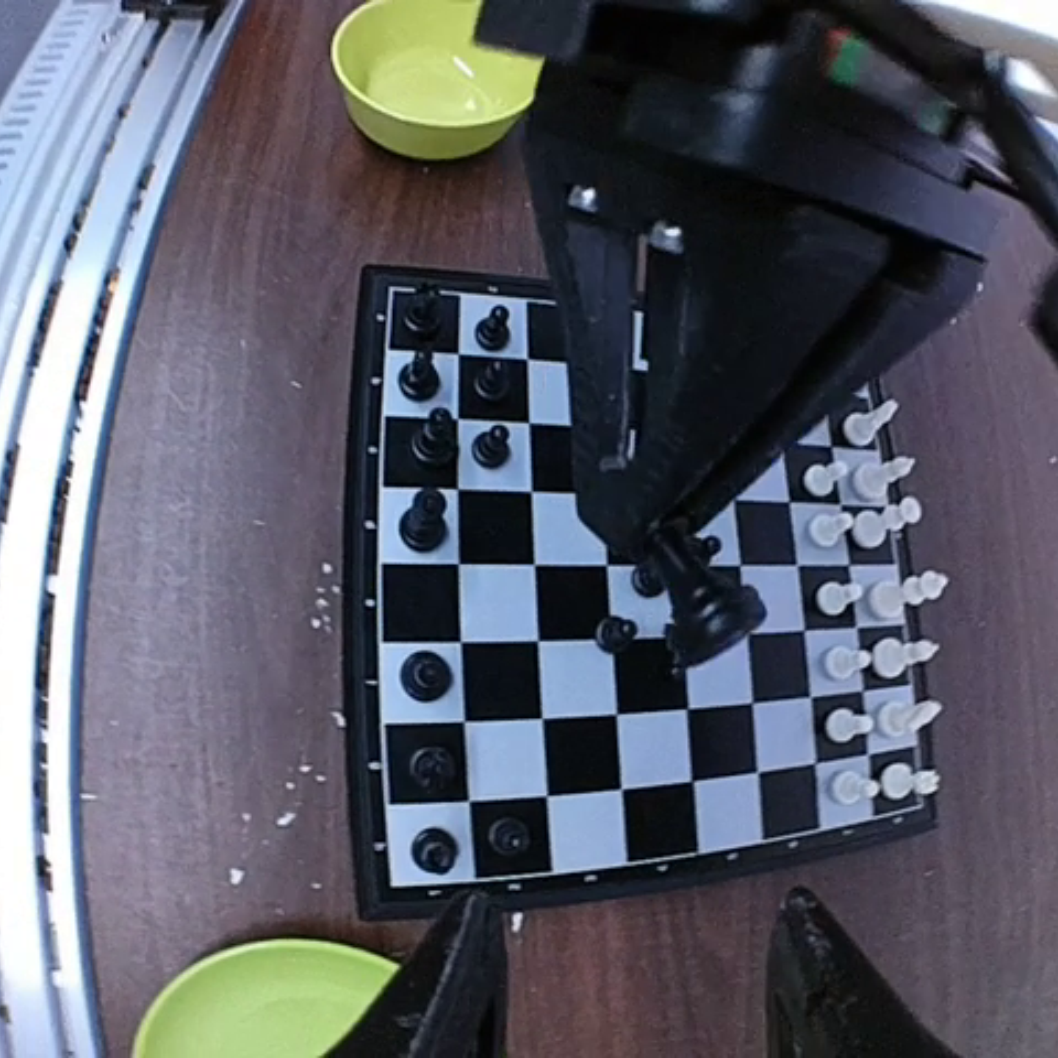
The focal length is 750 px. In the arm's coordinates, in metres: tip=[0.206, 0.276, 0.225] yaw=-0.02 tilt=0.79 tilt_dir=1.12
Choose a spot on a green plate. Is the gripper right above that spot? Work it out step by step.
Green plate: pixel (272, 997)
Spot straight below the gripper: (437, 809)
Offset right in the picture ~ -0.068 m
Offset up in the picture ~ -0.083 m
Picture right, in the arm's axes = (cos(yaw), sin(yaw)) = (cos(-0.02), sin(-0.02)) = (1.000, -0.020)
Picture up, in the arm's axes = (-sin(yaw), cos(yaw)) = (0.020, 1.000)
Move = offset right * picture right + offset up * picture up = -0.068 * (1.000, -0.020) + (-0.083) * (0.020, 1.000) = (-0.070, -0.082) m
Goal = tip + move = (0.206, 0.276) + (-0.070, -0.082) = (0.136, 0.194) m
Length of the move = sqrt((-0.070)**2 + (-0.082)**2) = 0.108 m
Lined up (within 0.02 m)? 0.108 >= 0.02, so no
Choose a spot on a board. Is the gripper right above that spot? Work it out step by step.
Board: pixel (644, 776)
Spot straight below the gripper: (437, 809)
Offset right in the picture ~ 0.086 m
Offset up in the picture ~ 0.012 m
Picture right, in the arm's axes = (cos(yaw), sin(yaw)) = (cos(-0.02), sin(-0.02)) = (1.000, -0.020)
Picture up, in the arm's axes = (-sin(yaw), cos(yaw)) = (0.020, 1.000)
Move = offset right * picture right + offset up * picture up = 0.086 * (1.000, -0.020) + 0.012 * (0.020, 1.000) = (0.086, 0.010) m
Goal = tip + move = (0.206, 0.276) + (0.086, 0.010) = (0.292, 0.286) m
Length of the move = sqrt(0.086**2 + 0.010**2) = 0.087 m
Lined up (within 0.02 m)? 0.087 >= 0.02, so no
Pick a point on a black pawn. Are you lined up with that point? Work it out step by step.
Black pawn: pixel (424, 519)
Spot straight below the gripper: (437, 809)
Offset right in the picture ~ -0.011 m
Offset up in the picture ~ 0.107 m
Picture right, in the arm's axes = (cos(yaw), sin(yaw)) = (cos(-0.02), sin(-0.02)) = (1.000, -0.020)
Picture up, in the arm's axes = (-sin(yaw), cos(yaw)) = (0.020, 1.000)
Move = offset right * picture right + offset up * picture up = -0.011 * (1.000, -0.020) + 0.107 * (0.020, 1.000) = (-0.009, 0.107) m
Goal = tip + move = (0.206, 0.276) + (-0.009, 0.107) = (0.197, 0.383) m
Length of the move = sqrt((-0.009)**2 + 0.107**2) = 0.107 m
Lined up (within 0.02 m)? 0.107 >= 0.02, so no
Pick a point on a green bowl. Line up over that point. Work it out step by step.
Green bowl: pixel (433, 98)
Spot straight below the gripper: (437, 809)
Offset right in the picture ~ -0.030 m
Offset up in the picture ~ 0.355 m
Picture right, in the arm's axes = (cos(yaw), sin(yaw)) = (cos(-0.02), sin(-0.02)) = (1.000, -0.020)
Picture up, in the arm's axes = (-sin(yaw), cos(yaw)) = (0.020, 1.000)
Move = offset right * picture right + offset up * picture up = -0.030 * (1.000, -0.020) + 0.355 * (0.020, 1.000) = (-0.023, 0.356) m
Goal = tip + move = (0.206, 0.276) + (-0.023, 0.356) = (0.183, 0.632) m
Length of the move = sqrt((-0.023)**2 + 0.356**2) = 0.357 m
Lined up before the move (within 0.02 m)? 0.357 >= 0.02, so no
